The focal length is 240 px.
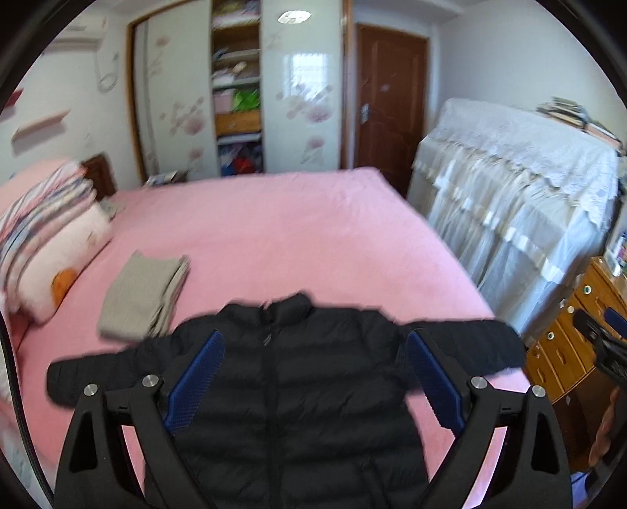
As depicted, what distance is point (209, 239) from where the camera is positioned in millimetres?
876

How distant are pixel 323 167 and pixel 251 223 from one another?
1.424 m

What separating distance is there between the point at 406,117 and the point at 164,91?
2.639m

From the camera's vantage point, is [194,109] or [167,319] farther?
[194,109]

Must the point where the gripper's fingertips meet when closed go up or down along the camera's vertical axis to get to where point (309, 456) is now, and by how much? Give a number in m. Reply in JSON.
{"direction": "down", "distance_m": 0.262}

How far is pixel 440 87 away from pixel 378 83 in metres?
0.736

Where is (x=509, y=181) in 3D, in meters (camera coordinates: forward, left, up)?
(0.838, -0.971, 0.413)

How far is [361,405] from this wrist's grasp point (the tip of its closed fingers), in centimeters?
31.1

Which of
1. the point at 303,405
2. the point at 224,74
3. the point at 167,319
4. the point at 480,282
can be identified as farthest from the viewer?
the point at 224,74

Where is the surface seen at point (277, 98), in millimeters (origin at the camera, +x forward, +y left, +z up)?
(1691, 302, 1434)

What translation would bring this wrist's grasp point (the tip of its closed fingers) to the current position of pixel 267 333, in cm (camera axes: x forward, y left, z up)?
(34.4, 9.2, -10.5)

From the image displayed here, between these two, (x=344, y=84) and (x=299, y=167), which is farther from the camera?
(x=299, y=167)

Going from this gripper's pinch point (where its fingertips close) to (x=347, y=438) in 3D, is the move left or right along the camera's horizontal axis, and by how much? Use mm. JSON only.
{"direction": "right", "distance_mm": 55}

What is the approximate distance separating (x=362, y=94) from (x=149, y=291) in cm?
274.7

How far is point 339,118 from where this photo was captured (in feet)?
6.032

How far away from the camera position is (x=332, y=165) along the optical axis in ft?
6.939

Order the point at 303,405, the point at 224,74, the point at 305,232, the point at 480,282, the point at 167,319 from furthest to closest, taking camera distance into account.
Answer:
the point at 224,74 → the point at 480,282 → the point at 305,232 → the point at 167,319 → the point at 303,405

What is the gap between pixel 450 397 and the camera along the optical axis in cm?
6.6

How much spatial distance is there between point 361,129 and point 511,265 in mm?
2254

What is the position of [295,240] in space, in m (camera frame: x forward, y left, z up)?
(0.842, 0.059, 0.087)

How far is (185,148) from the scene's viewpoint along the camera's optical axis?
1.858m

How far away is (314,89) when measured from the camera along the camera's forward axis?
5.442ft

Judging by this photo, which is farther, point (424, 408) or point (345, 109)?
point (345, 109)

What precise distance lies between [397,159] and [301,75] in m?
1.621

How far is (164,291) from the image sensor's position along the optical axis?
0.559 m

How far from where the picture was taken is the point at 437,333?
0.470 m

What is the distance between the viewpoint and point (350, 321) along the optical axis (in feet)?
1.610
